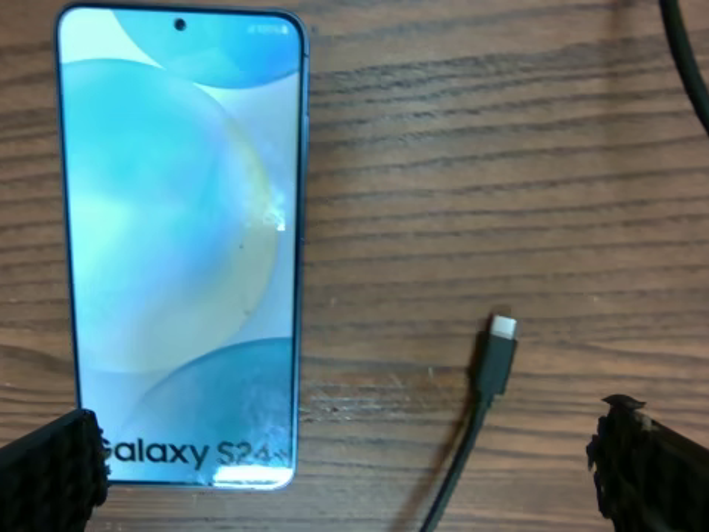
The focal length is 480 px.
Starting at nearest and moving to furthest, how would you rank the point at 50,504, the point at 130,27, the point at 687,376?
the point at 50,504 → the point at 130,27 → the point at 687,376

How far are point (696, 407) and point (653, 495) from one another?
0.131 meters

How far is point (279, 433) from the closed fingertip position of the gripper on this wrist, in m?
0.077

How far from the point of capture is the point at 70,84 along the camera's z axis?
0.455 ft

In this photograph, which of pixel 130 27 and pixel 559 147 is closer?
pixel 130 27

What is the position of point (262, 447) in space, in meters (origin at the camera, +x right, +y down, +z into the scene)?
(-0.032, 0.063, 0.166)

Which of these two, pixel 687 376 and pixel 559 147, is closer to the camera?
pixel 559 147

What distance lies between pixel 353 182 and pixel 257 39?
52 millimetres

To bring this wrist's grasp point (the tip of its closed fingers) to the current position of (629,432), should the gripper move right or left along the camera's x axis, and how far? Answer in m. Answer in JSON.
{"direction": "right", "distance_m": 0.054}

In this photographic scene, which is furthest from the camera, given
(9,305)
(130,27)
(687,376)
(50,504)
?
(687,376)

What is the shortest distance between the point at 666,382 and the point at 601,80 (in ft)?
0.368

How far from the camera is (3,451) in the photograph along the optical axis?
0.226 feet

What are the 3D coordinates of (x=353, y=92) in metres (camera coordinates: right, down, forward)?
(0.000, -0.056, 0.154)

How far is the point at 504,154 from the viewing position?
16.1cm

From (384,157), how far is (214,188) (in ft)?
0.182

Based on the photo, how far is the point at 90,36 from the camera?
0.137m

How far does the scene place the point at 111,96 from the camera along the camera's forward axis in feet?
0.460

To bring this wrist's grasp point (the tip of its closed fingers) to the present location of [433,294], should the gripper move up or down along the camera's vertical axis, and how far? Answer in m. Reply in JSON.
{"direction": "up", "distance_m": 0.024}

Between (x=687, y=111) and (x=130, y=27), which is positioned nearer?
(x=130, y=27)

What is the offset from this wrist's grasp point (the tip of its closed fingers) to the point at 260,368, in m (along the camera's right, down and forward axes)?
(-0.027, 0.001, 0.065)

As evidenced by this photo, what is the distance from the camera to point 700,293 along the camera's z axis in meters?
0.176

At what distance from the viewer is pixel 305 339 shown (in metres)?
0.168

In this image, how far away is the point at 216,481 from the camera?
167mm

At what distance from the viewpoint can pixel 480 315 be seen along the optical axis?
0.172m

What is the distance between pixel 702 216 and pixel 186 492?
0.691 ft

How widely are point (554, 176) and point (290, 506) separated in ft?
0.502

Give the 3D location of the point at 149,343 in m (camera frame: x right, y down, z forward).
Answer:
(-0.068, 0.026, 0.156)
